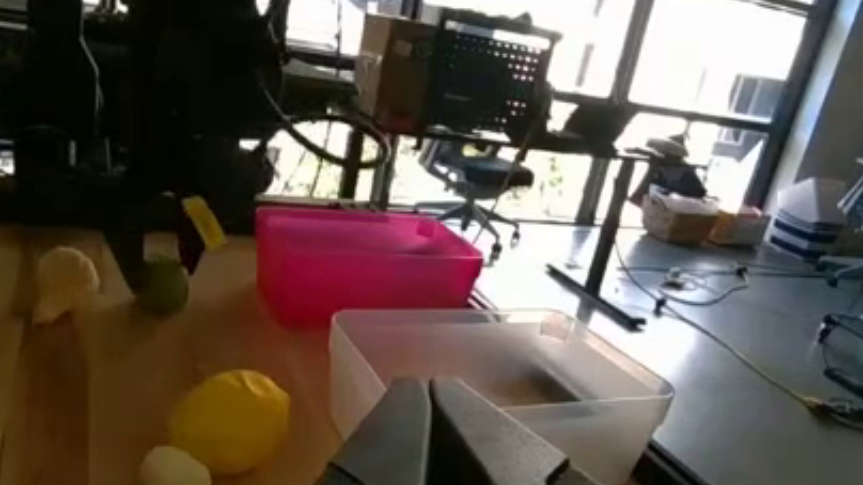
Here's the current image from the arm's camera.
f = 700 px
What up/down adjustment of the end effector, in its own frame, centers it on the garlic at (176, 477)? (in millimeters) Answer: 144 mm down
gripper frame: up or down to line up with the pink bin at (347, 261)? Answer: Down
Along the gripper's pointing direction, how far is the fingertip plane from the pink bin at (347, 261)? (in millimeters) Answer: 428 mm
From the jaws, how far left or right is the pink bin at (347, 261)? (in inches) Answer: 1.2 in to the left
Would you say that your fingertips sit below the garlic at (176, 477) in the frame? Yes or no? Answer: No
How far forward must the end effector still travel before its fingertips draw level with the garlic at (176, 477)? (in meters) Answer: 0.181 m
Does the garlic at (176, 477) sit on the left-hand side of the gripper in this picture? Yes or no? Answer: Yes
